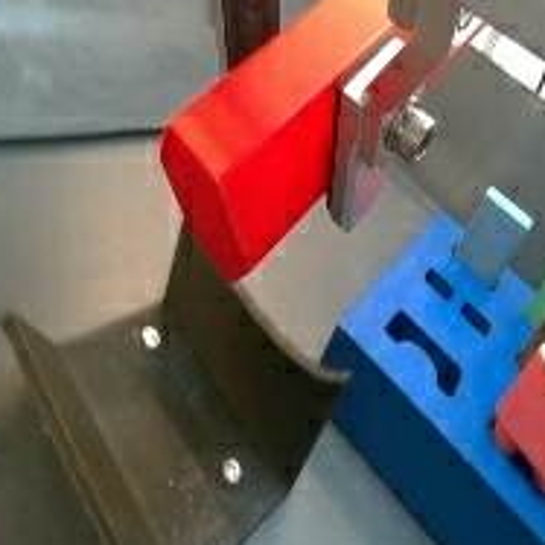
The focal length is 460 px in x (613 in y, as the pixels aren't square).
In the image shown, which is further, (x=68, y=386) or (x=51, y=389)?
(x=68, y=386)

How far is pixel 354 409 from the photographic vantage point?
28.8cm

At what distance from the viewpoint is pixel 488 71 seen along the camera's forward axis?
0.554 meters

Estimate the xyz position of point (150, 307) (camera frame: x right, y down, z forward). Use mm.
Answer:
(-77, 16, 288)

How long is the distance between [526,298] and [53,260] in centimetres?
38.7

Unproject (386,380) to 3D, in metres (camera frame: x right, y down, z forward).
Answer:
(0.067, 0.047, 0.270)

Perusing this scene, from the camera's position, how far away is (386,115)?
0.361 ft

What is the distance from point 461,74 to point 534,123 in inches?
3.93

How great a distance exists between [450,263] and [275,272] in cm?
15.1

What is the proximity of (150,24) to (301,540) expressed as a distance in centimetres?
35.9

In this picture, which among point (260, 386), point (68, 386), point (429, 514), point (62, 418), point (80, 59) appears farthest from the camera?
point (80, 59)

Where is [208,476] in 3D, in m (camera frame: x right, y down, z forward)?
(-0.033, 0.078, 0.237)

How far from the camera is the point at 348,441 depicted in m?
0.296

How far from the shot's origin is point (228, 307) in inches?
10.07

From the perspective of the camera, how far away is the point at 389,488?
0.941 ft

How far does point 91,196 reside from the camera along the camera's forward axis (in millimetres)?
339

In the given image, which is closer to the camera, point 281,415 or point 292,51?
point 292,51

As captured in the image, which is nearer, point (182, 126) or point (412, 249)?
point (182, 126)

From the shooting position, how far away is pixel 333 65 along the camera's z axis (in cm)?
11.6

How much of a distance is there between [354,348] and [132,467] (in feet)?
0.439

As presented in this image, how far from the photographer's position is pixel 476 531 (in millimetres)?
259

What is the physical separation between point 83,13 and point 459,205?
1.500ft

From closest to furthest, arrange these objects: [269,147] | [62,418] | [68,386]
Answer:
[269,147]
[62,418]
[68,386]
